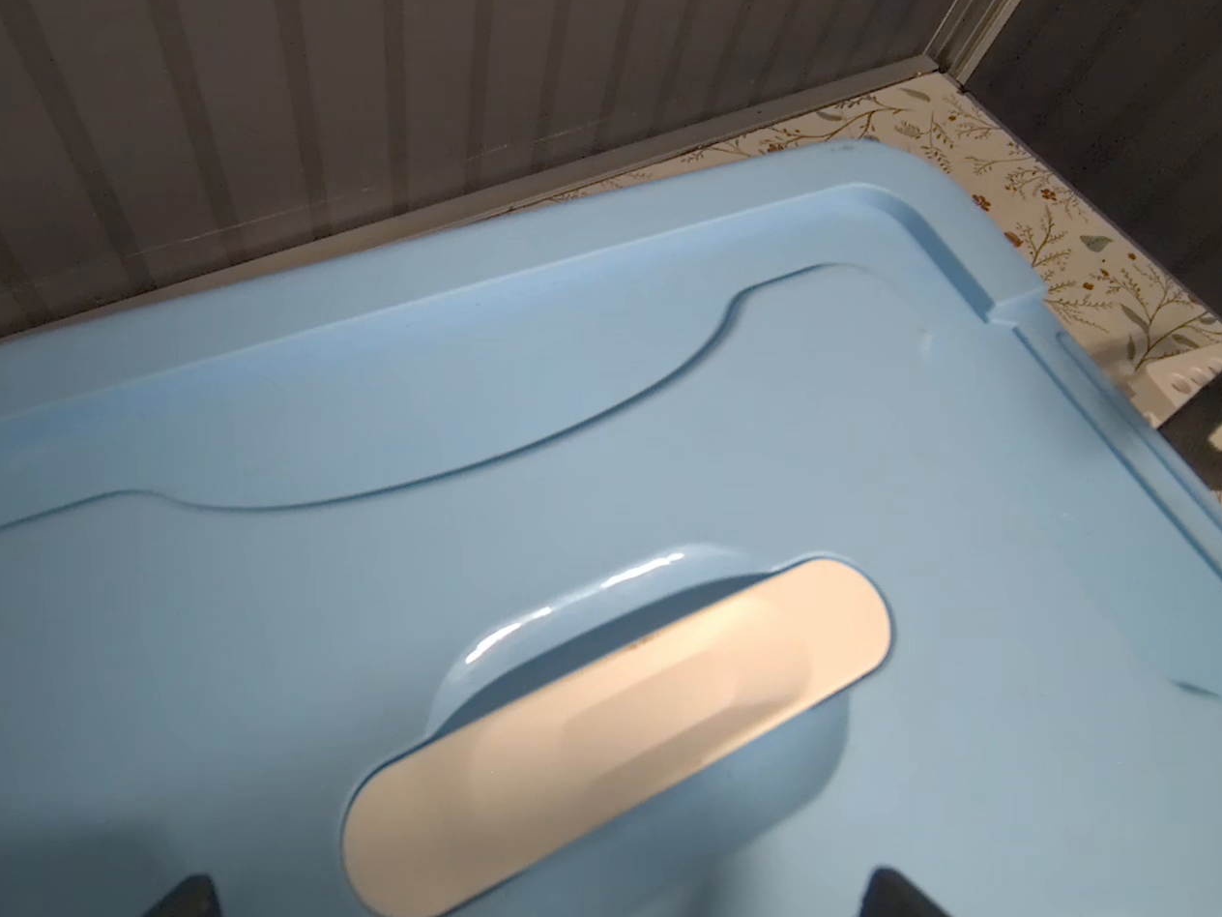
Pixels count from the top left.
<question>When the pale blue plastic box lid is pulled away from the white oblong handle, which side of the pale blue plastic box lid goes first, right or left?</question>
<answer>left</answer>
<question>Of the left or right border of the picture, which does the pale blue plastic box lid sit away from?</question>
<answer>right</answer>
